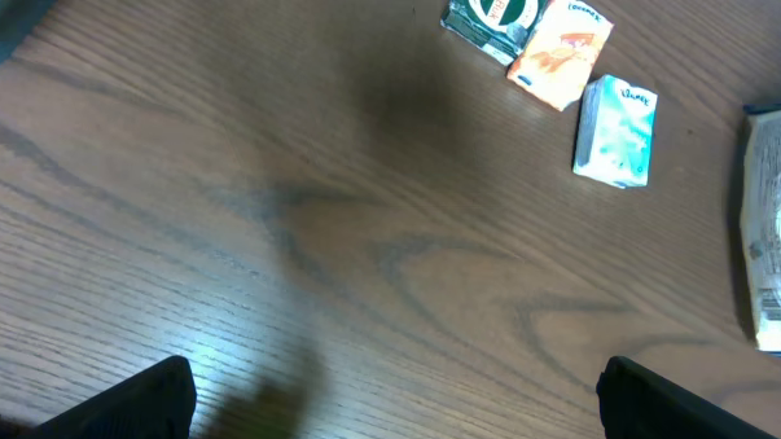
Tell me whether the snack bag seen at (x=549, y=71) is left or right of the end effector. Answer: I'm going with right.
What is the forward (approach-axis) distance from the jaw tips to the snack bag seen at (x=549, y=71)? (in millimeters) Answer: Estimated 252 millimeters.
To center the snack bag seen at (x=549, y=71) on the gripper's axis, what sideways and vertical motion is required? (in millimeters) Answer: You'd move 113 millimeters right and 45 millimeters up.
